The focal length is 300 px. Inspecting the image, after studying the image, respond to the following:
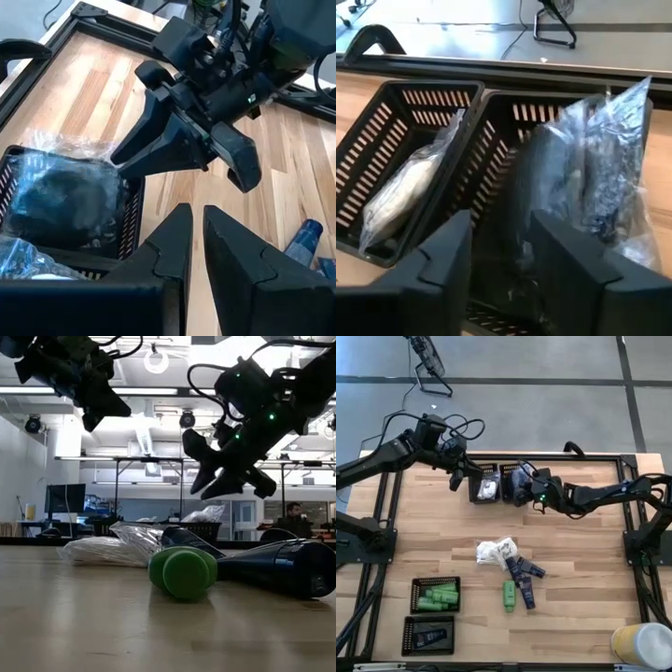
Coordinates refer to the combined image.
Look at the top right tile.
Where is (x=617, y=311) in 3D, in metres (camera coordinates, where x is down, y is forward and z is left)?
(0.025, 0.054, -0.020)

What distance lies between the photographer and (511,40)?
1816 millimetres

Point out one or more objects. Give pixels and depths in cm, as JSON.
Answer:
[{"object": "white packet", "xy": [405, 190], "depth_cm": 19.6}]

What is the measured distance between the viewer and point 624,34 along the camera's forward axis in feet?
5.162

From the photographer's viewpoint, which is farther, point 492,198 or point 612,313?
point 492,198

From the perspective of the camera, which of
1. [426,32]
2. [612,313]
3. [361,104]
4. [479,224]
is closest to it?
[612,313]

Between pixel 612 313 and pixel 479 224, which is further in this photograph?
pixel 479 224

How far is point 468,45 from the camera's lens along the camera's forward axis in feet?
6.343

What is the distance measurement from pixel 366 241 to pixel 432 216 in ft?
0.151

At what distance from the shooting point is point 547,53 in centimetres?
165.7

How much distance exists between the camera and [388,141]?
284mm

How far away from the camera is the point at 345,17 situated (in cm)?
277.3

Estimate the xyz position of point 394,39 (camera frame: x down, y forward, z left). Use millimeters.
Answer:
(-188, 427, 161)

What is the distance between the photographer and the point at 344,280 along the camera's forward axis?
0.233m

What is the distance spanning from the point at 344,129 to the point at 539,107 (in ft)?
0.824

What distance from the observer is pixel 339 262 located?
244mm

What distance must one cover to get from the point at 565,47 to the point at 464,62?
4.832ft

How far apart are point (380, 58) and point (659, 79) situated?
331mm
